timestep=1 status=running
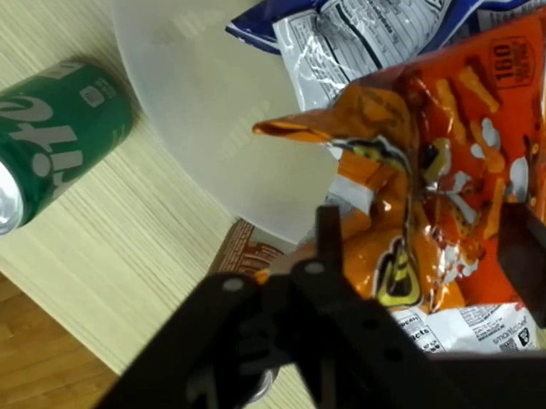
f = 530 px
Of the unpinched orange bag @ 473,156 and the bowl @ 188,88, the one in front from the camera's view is the unpinched orange bag.
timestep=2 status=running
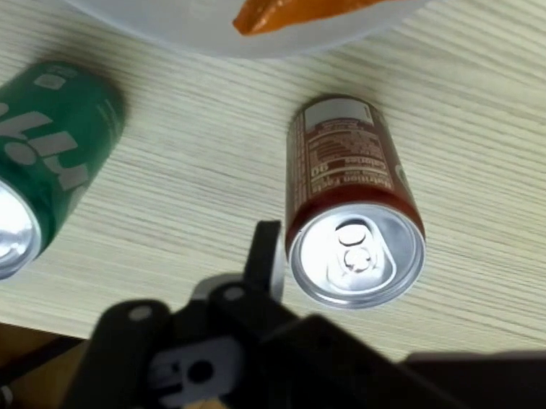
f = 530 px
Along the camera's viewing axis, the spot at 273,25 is 0.145 meters out.
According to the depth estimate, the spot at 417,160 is 0.298 meters from the camera.
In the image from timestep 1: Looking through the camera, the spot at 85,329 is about 0.446 meters away.
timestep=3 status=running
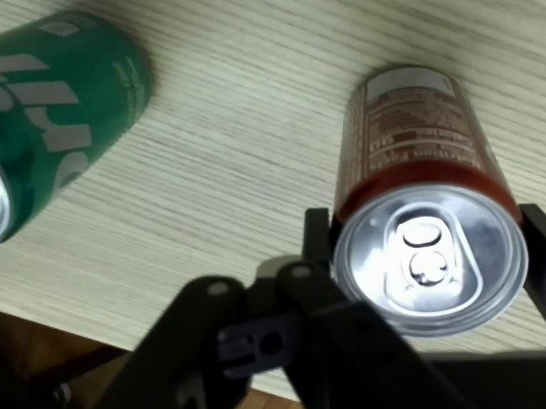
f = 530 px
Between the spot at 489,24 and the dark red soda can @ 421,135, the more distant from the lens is the spot at 489,24.
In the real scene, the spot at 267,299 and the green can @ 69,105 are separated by 0.104 meters, point to point.
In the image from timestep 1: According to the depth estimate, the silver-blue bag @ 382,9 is 0.206 meters from the camera.
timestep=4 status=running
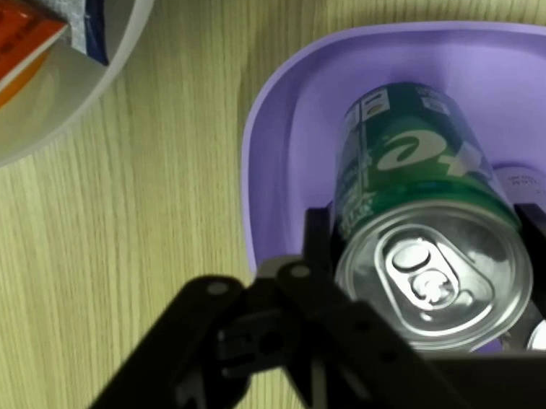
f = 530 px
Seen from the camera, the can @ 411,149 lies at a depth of 0.155 meters.
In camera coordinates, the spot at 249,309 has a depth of 0.116 meters.
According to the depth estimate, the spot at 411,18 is 0.234 meters from the camera.
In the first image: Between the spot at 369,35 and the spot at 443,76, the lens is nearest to the spot at 443,76.
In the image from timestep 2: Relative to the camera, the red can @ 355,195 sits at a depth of 0.194 meters.
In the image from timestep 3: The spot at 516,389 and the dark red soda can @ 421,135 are 0.085 meters apart.
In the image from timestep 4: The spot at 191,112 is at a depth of 0.270 meters.
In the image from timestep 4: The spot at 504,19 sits 0.229 meters from the camera.
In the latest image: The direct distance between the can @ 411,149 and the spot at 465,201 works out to 0.028 meters.
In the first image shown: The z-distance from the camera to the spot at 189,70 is 0.251 meters.
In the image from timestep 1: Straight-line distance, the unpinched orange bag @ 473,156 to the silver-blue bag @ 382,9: 0.076 meters.
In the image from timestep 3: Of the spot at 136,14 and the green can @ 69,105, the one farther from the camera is the spot at 136,14.
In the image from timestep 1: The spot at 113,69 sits 0.311 meters from the camera.
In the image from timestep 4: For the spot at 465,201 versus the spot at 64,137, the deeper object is the spot at 64,137.
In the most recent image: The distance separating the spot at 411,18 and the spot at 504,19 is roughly 0.042 meters.
